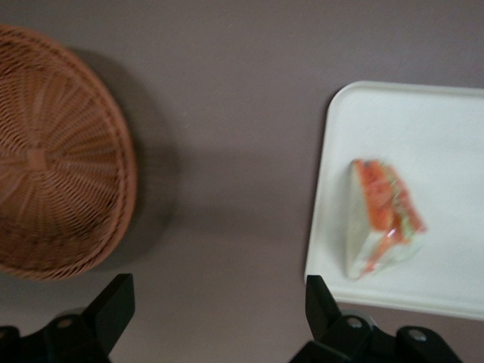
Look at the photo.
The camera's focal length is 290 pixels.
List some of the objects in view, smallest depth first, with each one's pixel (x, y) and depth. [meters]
wrapped sandwich: [385, 228]; 0.266 m
white tray: [433, 137]; 0.326 m
brown wicker basket: [68, 176]; 0.372 m

